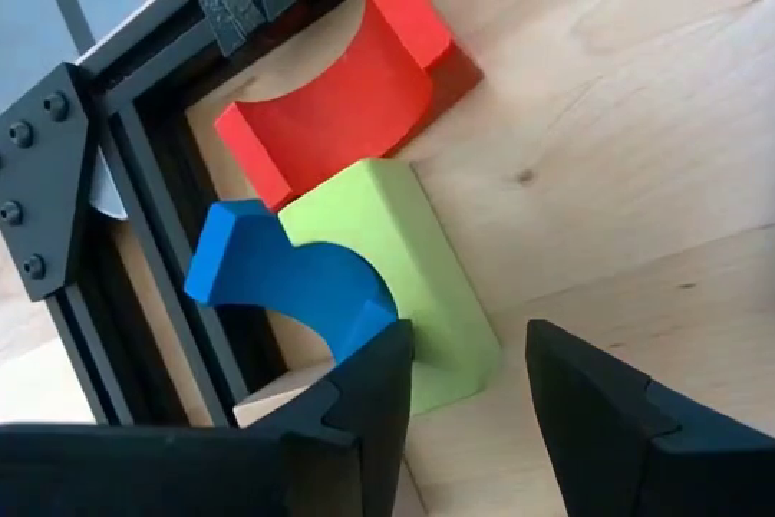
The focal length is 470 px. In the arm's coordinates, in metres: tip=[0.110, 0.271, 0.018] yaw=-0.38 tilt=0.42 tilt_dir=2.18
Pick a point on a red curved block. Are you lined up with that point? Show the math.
Red curved block: at (336, 99)
Spot straight below the gripper: (454, 344)
Offset right in the image ≈ -0.037 m
Offset up in the image ≈ 0.061 m
Image right, in the arm's axes = (cos(yaw), sin(yaw)) = (cos(-0.38), sin(-0.38)) = (0.929, -0.371)
Image up, in the arm's axes = (-sin(yaw), cos(yaw)) = (0.371, 0.929)
Move = offset right · image right + offset up · image up = -0.037 · (0.929, -0.371) + 0.061 · (0.371, 0.929) = (-0.012, 0.070) m
Goal = tip + move = (0.110, 0.271) + (-0.012, 0.070) = (0.098, 0.341) m
Distance to move = √((-0.012)² + 0.070²) = 0.071 m
Lined up (within 0.02 m)? 0.071 ≥ 0.02, so no
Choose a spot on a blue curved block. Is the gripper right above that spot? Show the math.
Blue curved block: at (286, 273)
Spot straight below the gripper: (454, 344)
Offset right in the image ≈ -0.048 m
Offset up in the image ≈ 0.014 m
Image right, in the arm's axes = (cos(yaw), sin(yaw)) = (cos(-0.38), sin(-0.38)) = (0.929, -0.371)
Image up, in the arm's axes = (-sin(yaw), cos(yaw)) = (0.371, 0.929)
Move = offset right · image right + offset up · image up = -0.048 · (0.929, -0.371) + 0.014 · (0.371, 0.929) = (-0.039, 0.031) m
Goal = tip + move = (0.110, 0.271) + (-0.039, 0.031) = (0.071, 0.302) m
Distance to move = √((-0.039)² + 0.031²) = 0.050 m
Lined up (within 0.02 m)? 0.050 ≥ 0.02, so no
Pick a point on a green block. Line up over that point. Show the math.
Green block: at (408, 273)
Spot straight below the gripper: (454, 344)
Offset right in the image ≈ -0.010 m
Offset up in the image ≈ 0.017 m
Image right, in the arm's axes = (cos(yaw), sin(yaw)) = (cos(-0.38), sin(-0.38)) = (0.929, -0.371)
Image up, in the arm's axes = (-sin(yaw), cos(yaw)) = (0.371, 0.929)
Move = offset right · image right + offset up · image up = -0.010 · (0.929, -0.371) + 0.017 · (0.371, 0.929) = (-0.003, 0.020) m
Goal = tip + move = (0.110, 0.271) + (-0.003, 0.020) = (0.107, 0.291) m
Distance to move = √((-0.003)² + 0.020²) = 0.02022 m
Lined up to begin with (within 0.02 m)? 0.02022 ≥ 0.02, so no
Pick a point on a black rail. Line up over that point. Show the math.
Black rail: at (147, 216)
Spot straight below the gripper: (454, 344)
Offset right in the image ≈ -0.101 m
Offset up in the image ≈ 0.030 m
Image right, in the arm's axes = (cos(yaw), sin(yaw)) = (cos(-0.38), sin(-0.38)) = (0.929, -0.371)
Image up, in the arm's axes = (-sin(yaw), cos(yaw)) = (0.371, 0.929)
Move = offset right · image right + offset up · image up = -0.101 · (0.929, -0.371) + 0.030 · (0.371, 0.929) = (-0.083, 0.065) m
Goal = tip + move = (0.110, 0.271) + (-0.083, 0.065) = (0.027, 0.336) m
Distance to move = √((-0.083)² + 0.065²) = 0.105 m
Lined up to begin with (within 0.02 m)? 0.105 ≥ 0.02, so no
